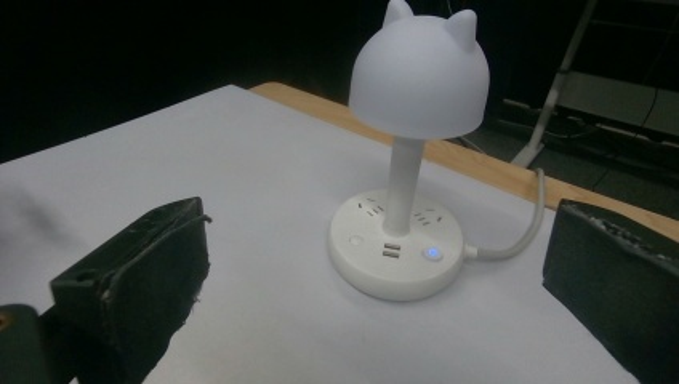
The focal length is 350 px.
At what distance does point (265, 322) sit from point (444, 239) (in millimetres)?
160

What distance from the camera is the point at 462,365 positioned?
0.789 ft

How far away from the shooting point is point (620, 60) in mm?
1326

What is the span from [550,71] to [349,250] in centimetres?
171.3

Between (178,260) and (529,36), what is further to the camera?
(529,36)

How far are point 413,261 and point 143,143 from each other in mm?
397

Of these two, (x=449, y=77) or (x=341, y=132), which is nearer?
(x=449, y=77)

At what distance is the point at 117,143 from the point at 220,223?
0.236m

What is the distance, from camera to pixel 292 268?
306 mm

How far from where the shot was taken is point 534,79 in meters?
1.628

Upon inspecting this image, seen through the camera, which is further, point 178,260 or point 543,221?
point 543,221

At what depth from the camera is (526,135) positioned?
183.2 centimetres

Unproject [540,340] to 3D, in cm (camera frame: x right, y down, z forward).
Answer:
(14.9, 11.0, 25.6)

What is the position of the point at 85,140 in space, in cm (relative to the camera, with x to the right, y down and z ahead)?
(-34.6, -7.1, 47.2)

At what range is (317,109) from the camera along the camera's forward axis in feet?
1.920

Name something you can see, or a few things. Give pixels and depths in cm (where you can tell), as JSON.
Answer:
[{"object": "small button", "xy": [433, 253], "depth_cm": 28.0}, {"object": "slim upright stem", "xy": [397, 188], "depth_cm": 26.8}, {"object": "white cord", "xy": [534, 228]}]

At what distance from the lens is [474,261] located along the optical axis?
0.315 metres

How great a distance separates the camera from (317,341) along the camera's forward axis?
253mm
